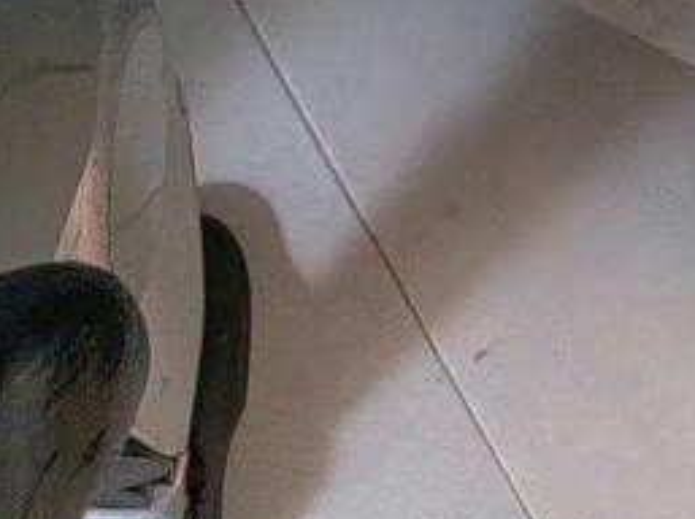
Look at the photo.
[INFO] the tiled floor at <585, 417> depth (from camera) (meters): 0.576
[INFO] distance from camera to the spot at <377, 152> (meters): 0.584
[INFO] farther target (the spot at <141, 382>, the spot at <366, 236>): spot at <366, 236>
